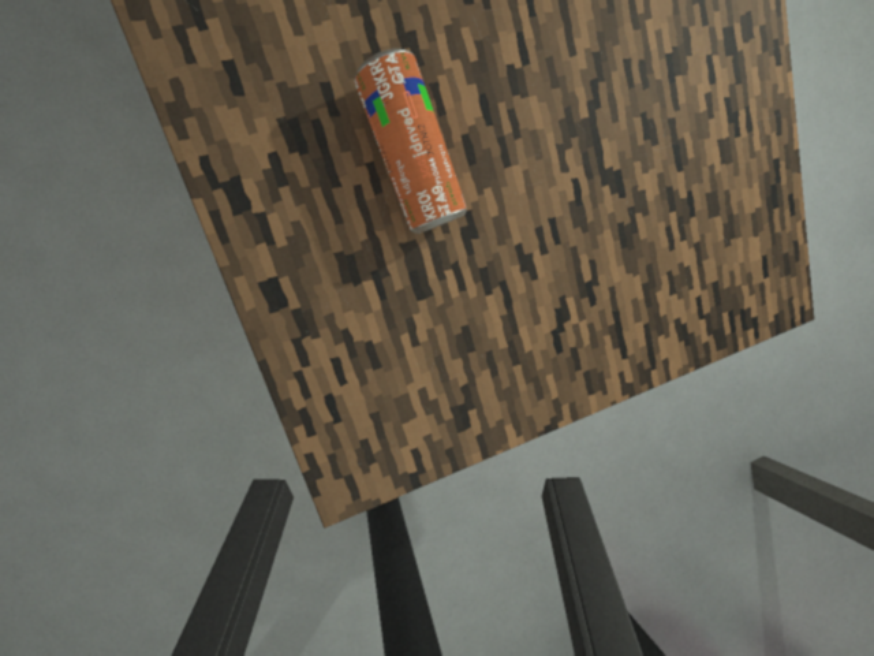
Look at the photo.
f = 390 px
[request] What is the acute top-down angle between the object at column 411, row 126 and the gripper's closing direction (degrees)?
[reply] 70
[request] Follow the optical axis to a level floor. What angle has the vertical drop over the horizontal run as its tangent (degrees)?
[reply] 74
